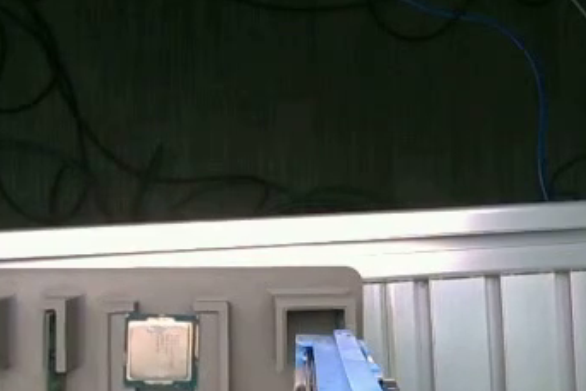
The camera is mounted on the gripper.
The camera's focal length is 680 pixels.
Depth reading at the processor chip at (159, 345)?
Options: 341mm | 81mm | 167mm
341mm
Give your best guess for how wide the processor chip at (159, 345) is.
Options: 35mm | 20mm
35mm
